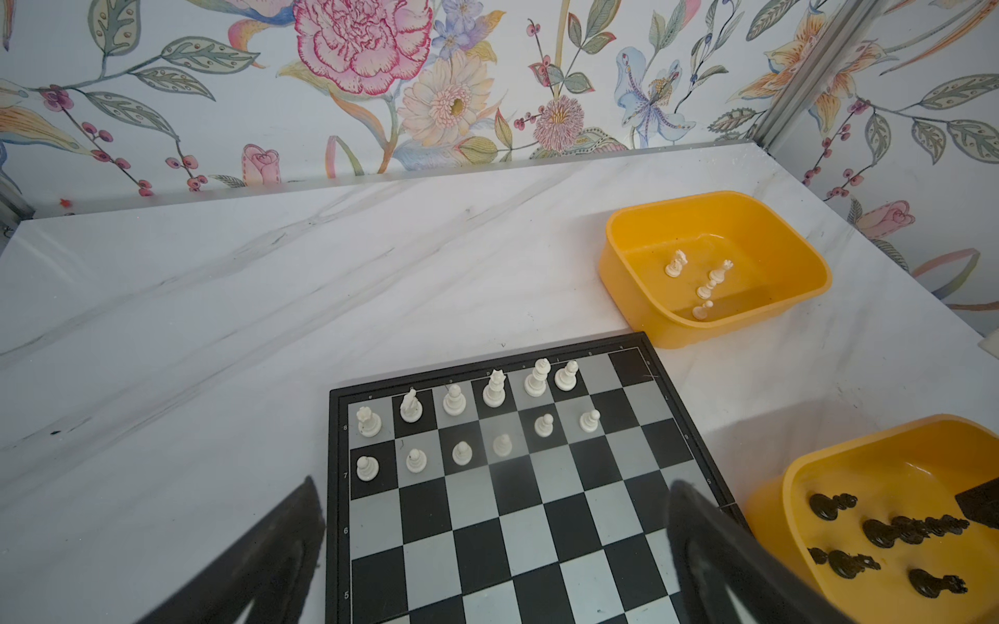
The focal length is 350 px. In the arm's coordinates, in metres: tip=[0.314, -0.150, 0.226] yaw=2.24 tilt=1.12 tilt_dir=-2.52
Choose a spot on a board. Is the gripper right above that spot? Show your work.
Board: at (528, 536)
Going straight down, the gripper lands at: (463, 558)
Gap right in the picture: about 0.048 m
Gap up in the picture: about 0.013 m
Picture right, in the arm's axes = (cos(yaw), sin(yaw)) = (cos(2.24), sin(2.24)) = (-0.620, 0.784)
Picture up, in the arm's axes = (-sin(yaw), cos(yaw)) = (-0.784, -0.620)
Move = gap right * picture right + gap up * picture up = 0.048 * (-0.620, 0.784) + 0.013 * (-0.784, -0.620) = (-0.040, 0.030) m
Goal = tip + move = (0.314, -0.150) + (-0.040, 0.030) = (0.274, -0.120) m
Length of the move = sqrt((-0.040)^2 + 0.030^2) = 0.050 m
Lined up (within 0.02 m)? 0.050 >= 0.02, so no
